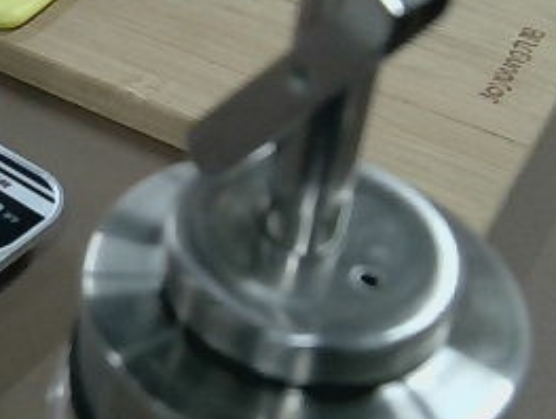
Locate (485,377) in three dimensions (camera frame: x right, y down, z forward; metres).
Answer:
(0.021, 0.018, 0.107)

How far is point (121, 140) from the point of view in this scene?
39.4 centimetres

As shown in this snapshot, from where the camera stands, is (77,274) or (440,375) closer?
(440,375)

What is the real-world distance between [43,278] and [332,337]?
24.6 cm

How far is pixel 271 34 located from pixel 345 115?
0.348 metres

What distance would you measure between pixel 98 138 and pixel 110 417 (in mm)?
297

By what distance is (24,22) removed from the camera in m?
0.414

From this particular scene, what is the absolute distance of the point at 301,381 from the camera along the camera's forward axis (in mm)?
100

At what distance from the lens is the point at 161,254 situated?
11.0cm

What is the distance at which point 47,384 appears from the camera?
29.7 centimetres

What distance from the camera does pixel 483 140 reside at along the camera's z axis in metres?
0.398

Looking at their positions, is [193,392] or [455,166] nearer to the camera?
[193,392]

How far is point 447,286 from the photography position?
0.355 feet

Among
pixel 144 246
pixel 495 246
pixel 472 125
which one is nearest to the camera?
pixel 144 246

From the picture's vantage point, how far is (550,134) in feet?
1.432

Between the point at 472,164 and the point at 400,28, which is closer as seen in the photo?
the point at 400,28

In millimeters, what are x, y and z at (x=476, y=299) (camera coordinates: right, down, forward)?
(22, 10, 113)

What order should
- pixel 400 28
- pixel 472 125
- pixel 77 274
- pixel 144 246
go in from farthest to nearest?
pixel 472 125, pixel 77 274, pixel 144 246, pixel 400 28

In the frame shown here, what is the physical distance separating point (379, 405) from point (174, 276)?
0.025 meters

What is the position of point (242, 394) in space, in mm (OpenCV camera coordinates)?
(-4, 19, 100)

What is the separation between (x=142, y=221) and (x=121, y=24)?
32.9 cm

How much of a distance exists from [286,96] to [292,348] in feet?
0.082

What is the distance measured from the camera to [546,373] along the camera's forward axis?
1.094 feet
